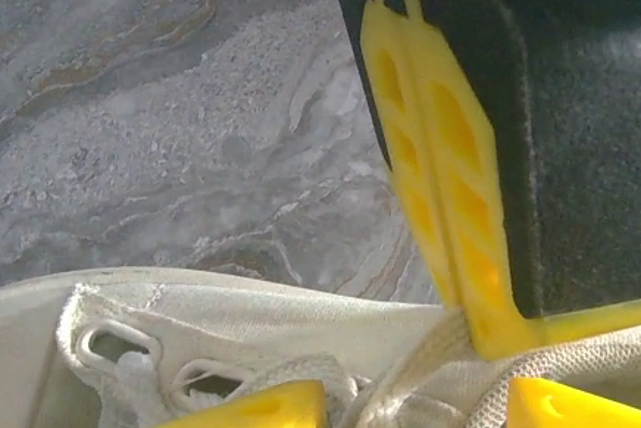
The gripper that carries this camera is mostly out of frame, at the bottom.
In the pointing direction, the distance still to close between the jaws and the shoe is 41 millimetres.
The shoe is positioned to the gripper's left.
